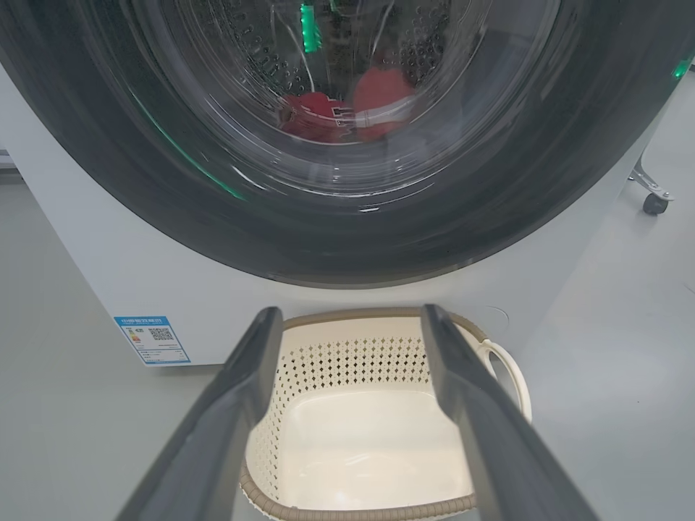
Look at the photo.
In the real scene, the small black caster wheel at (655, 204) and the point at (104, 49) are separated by 116 centimeters, point to point.
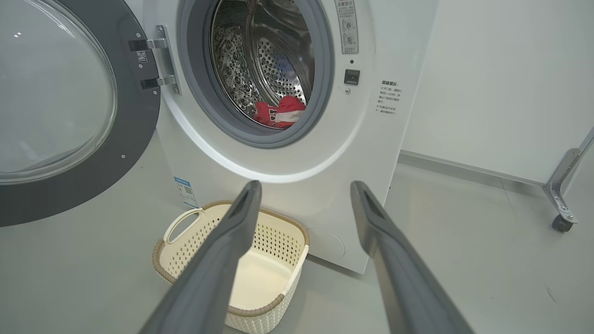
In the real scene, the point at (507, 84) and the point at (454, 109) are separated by 16 centimeters, point to point.
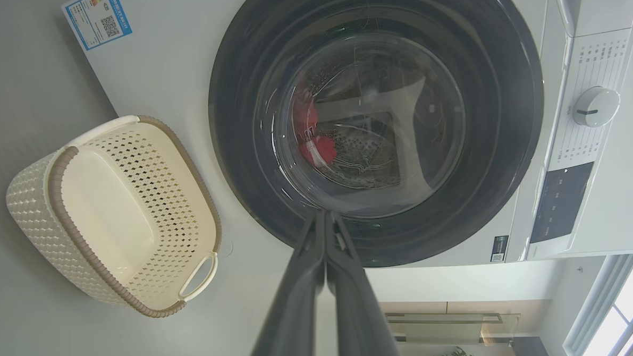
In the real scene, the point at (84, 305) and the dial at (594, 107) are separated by 77 centimeters, point to point.
